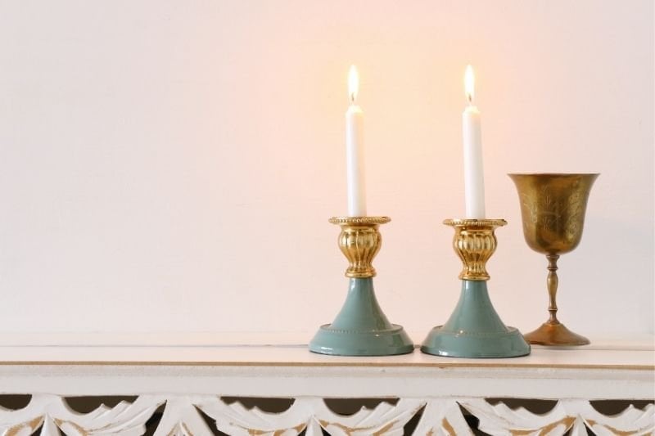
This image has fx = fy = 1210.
When sizing up the teal candlestick base at (360,298) and the goblet foot, the larger one is the teal candlestick base.
Measured from the camera, the goblet foot is 4 ft away.
